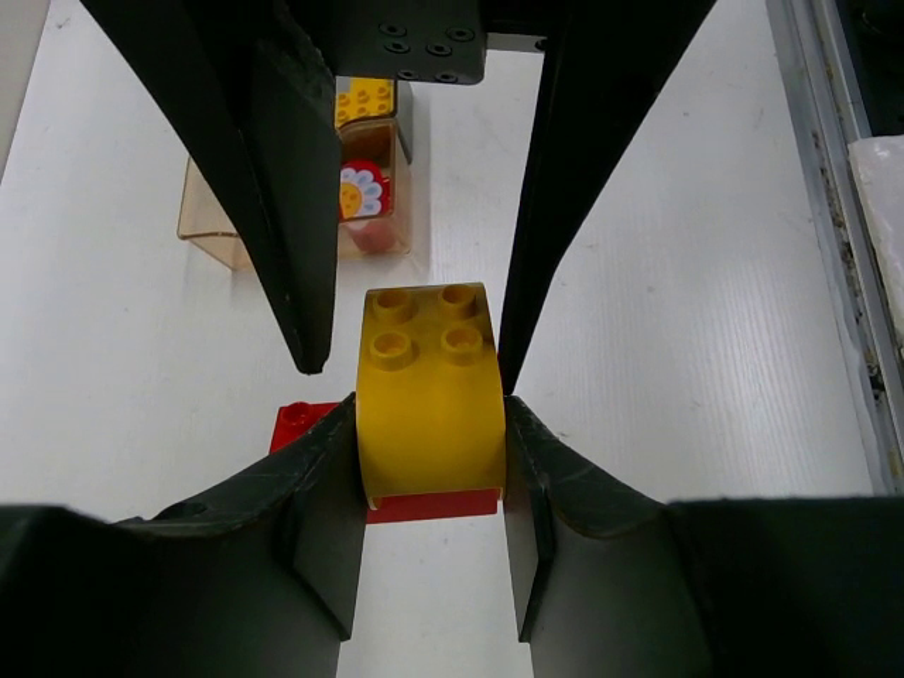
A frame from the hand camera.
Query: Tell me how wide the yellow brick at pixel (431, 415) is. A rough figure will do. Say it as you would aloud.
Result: thirty-two millimetres
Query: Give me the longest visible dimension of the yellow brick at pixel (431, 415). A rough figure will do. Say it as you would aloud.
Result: fifty-two millimetres
